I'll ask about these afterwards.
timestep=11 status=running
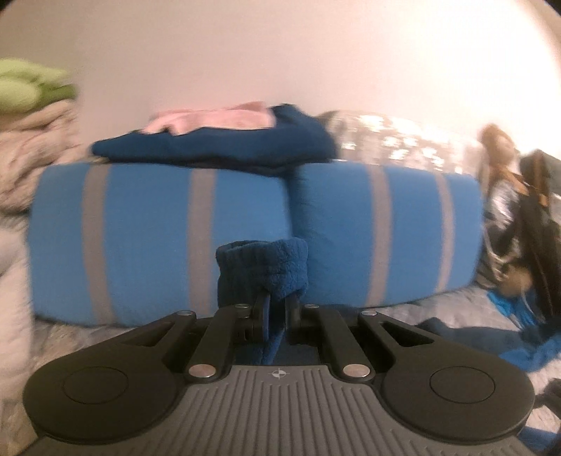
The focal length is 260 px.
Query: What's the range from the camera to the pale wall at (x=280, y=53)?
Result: Maybe 64.7 cm.
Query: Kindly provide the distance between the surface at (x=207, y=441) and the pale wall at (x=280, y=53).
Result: 84.4 cm or so.
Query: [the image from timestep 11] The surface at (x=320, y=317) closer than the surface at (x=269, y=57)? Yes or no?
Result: yes
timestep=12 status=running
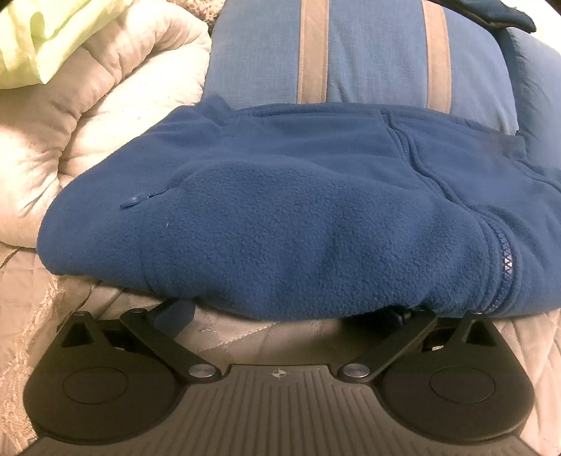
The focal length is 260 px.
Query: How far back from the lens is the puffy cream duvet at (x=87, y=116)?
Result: The depth is 22.5 cm.
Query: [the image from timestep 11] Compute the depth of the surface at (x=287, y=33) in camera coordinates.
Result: 62.2 cm or so.
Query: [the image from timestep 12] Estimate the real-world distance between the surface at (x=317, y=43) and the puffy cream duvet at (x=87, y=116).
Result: Looks like 33.2 cm.
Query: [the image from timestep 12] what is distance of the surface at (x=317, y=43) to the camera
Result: Close to 30.9 cm.
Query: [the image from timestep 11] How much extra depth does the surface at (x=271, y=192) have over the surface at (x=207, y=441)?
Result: About 46.1 cm.
